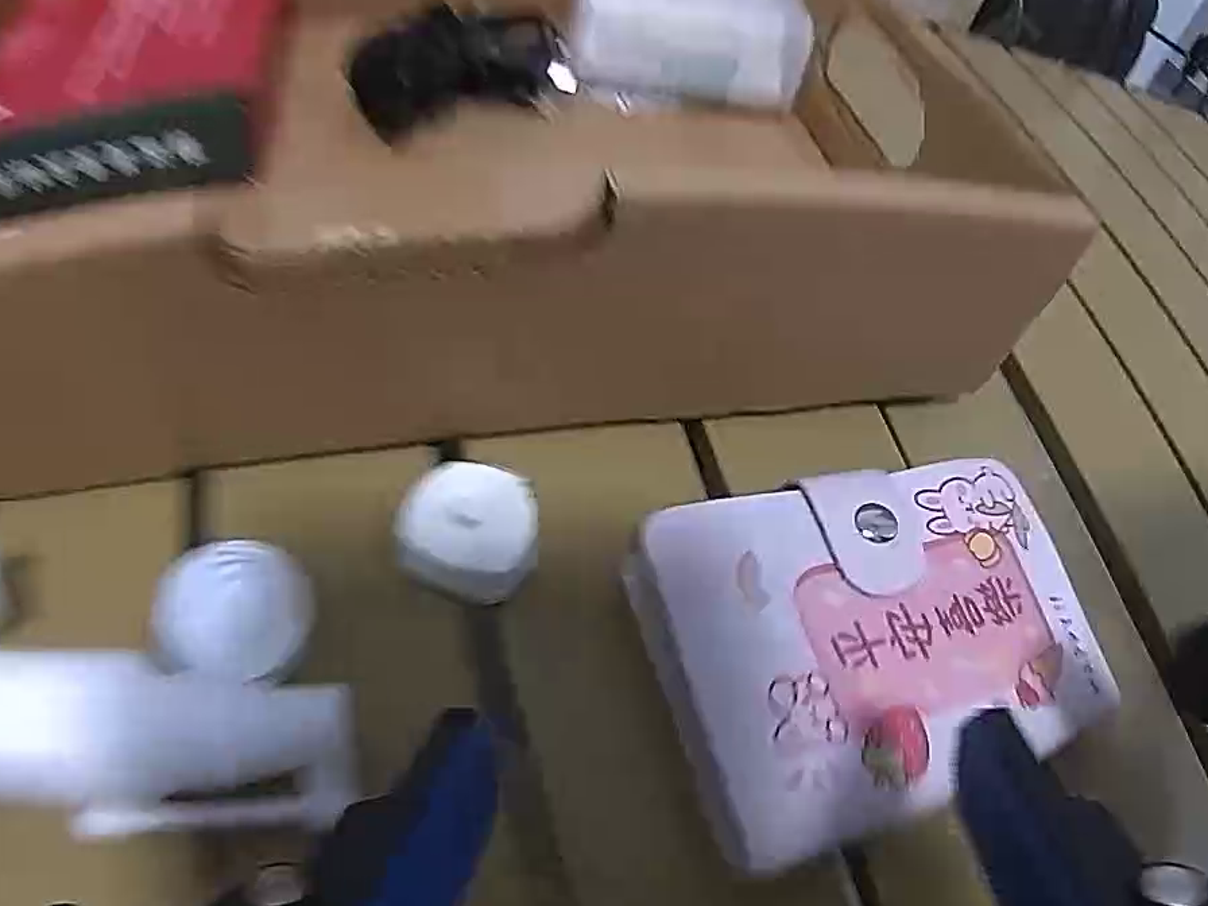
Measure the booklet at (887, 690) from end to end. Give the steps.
Actual span: about 7.4 cm
Edge pixels: (805, 480), (935, 812)
Span in pixels = sqrt((935 - 805)^2 + (812 - 480)^2) = 357 px
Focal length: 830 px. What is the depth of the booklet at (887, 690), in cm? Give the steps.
Distance = focal length * actual span / span in pixels = 830 * 7.4 / 357 = 17.2 cm
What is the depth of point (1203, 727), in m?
0.202
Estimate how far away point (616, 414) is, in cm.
18.8
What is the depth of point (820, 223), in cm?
15.4
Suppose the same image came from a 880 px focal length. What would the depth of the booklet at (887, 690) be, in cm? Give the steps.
Distance = focal length * actual span / span in pixels = 880 * 7.4 / 357 = 18.2 cm
